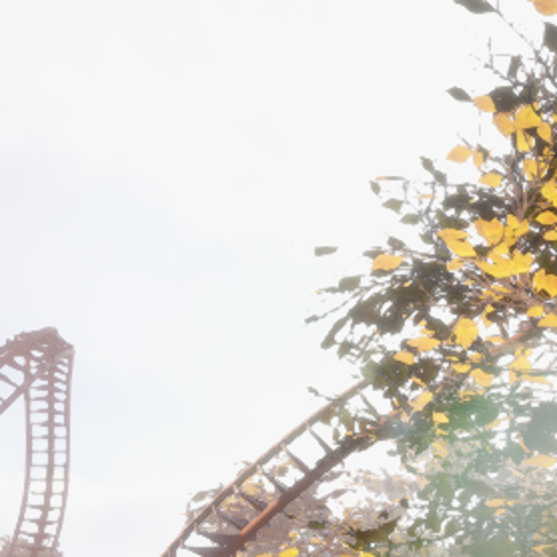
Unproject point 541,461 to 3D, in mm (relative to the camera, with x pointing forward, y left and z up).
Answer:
(3122, -1402, -961)

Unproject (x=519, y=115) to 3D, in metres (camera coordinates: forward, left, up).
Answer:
(4.49, -1.67, 1.08)

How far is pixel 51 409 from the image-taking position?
3970cm

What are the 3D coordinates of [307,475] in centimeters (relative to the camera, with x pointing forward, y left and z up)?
(1863, -91, -596)

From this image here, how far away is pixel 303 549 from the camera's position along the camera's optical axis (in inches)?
2323

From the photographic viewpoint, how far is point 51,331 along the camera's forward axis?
33.7 m

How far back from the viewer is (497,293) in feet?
14.5

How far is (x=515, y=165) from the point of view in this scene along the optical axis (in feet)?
15.0

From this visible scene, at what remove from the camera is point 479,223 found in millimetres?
4582

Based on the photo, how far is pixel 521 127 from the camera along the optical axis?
14.9ft

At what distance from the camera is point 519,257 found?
13.2ft

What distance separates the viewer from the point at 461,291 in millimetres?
4883
